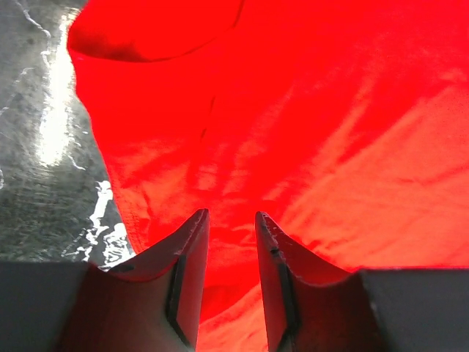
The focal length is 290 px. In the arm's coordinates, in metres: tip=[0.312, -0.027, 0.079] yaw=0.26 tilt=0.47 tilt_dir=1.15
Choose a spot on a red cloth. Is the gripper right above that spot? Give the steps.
Red cloth: at (316, 114)
Where the gripper would land: (205, 163)
Error right in the image ≈ 0.083 m
Error up in the image ≈ 0.031 m
Image right, in the arm's axes = (cos(yaw), sin(yaw)) = (cos(0.26), sin(0.26)) = (0.966, 0.257)
Image up, in the arm's axes = (-sin(yaw), cos(yaw)) = (-0.257, 0.966)
Move = error right × image right + error up × image up = 0.083 × (0.966, 0.257) + 0.031 × (-0.257, 0.966) = (0.072, 0.051) m
Target = tip + move = (0.312, -0.027) + (0.072, 0.051) = (0.384, 0.024) m
Length of the move = √(0.072² + 0.051²) = 0.088 m
Lined up (within 0.02 m)? 0.088 ≥ 0.02, so no
